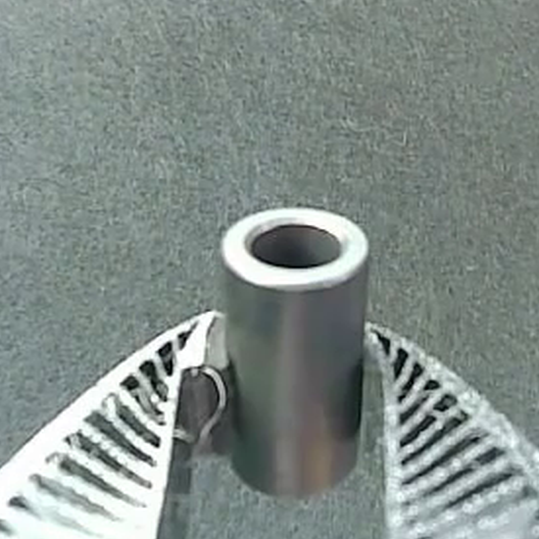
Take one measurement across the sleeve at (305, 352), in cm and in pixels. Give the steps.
True span ≈ 1.7 cm
Edges: (228, 352), (363, 352)
Span in pixels = 363 − 228 = 135 px
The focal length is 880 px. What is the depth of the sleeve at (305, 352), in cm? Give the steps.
Depth = focal length × true span / span in pixels = 880 × 1.7 / 135 = 11.1 cm
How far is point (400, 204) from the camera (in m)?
0.276
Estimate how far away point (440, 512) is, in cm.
9.1
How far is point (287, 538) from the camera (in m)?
0.203
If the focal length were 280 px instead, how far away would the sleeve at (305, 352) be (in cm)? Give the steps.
Depth = focal length × true span / span in pixels = 280 × 1.7 / 135 = 3.5 cm
